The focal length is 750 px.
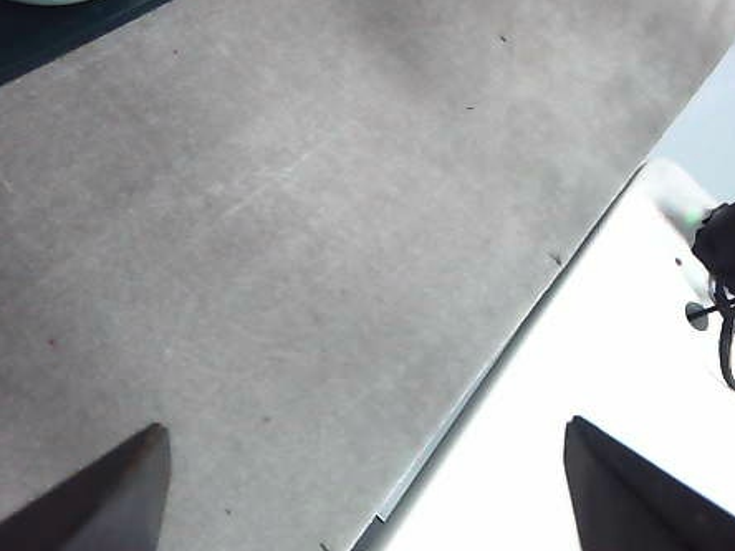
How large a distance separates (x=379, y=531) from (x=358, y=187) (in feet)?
0.566

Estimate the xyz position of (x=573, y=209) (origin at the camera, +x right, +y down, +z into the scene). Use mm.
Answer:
(129, -41, 469)

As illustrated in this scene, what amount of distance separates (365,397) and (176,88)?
177mm

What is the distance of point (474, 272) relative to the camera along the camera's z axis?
1.357 feet

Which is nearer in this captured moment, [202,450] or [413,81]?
[202,450]

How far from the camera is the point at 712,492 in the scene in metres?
0.432

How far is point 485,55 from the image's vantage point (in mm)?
486

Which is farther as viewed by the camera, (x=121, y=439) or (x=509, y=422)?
(x=509, y=422)

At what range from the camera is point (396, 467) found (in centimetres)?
34.8

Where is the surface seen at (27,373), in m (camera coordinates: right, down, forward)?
(-0.131, 0.038, 0.292)

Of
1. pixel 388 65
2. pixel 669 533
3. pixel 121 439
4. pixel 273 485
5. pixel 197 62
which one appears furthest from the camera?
pixel 388 65

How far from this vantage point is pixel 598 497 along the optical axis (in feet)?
0.346

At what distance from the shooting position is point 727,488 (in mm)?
439

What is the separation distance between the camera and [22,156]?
0.323 m

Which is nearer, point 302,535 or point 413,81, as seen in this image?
point 302,535

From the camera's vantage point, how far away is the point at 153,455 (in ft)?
0.371

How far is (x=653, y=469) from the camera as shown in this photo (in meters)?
0.103

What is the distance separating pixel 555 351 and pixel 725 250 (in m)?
0.154

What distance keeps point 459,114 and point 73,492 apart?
390 mm

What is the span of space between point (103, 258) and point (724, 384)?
37.2cm

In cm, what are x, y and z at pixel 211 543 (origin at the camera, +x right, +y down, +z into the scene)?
(-6.2, 10.6, 30.0)

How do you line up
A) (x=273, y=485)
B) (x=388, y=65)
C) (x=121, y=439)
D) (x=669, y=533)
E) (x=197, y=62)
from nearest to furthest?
(x=669, y=533) → (x=121, y=439) → (x=273, y=485) → (x=197, y=62) → (x=388, y=65)

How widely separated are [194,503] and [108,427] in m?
0.046
